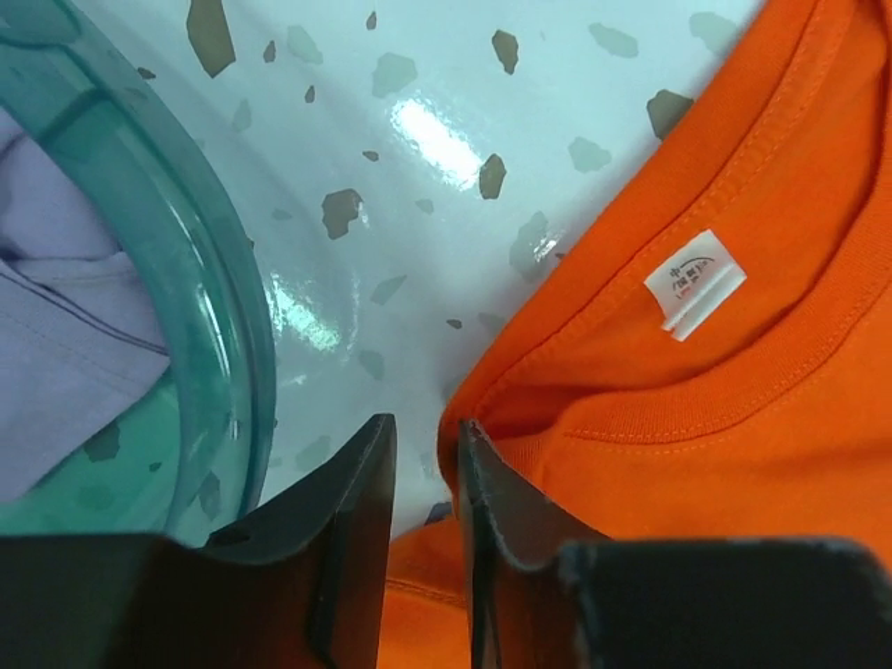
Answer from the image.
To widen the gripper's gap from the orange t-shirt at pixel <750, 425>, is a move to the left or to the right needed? Left
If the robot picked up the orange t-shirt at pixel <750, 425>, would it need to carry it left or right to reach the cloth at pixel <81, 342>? Left
